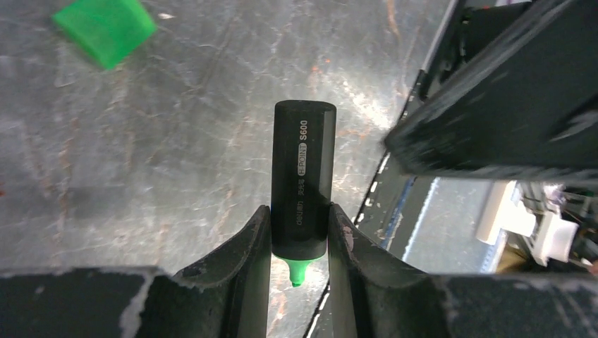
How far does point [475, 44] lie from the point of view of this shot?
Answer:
33.2 centimeters
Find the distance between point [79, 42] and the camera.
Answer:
12.8 centimeters
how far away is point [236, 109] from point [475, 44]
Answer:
28.7 centimeters
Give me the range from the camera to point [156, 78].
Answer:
16.0 centimeters
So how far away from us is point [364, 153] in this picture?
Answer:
29.0 centimeters
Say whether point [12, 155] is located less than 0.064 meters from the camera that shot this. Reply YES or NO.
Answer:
NO
